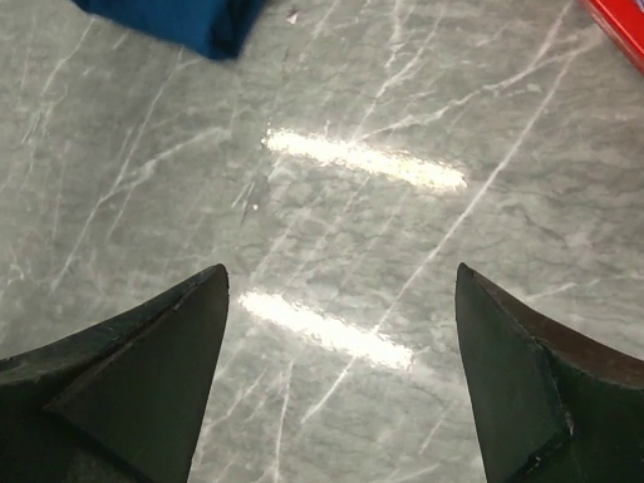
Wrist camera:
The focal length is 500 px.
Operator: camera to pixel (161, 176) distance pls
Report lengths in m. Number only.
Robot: 0.454
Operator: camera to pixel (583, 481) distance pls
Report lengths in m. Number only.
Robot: 0.067
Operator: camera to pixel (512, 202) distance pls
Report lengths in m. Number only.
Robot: 0.325
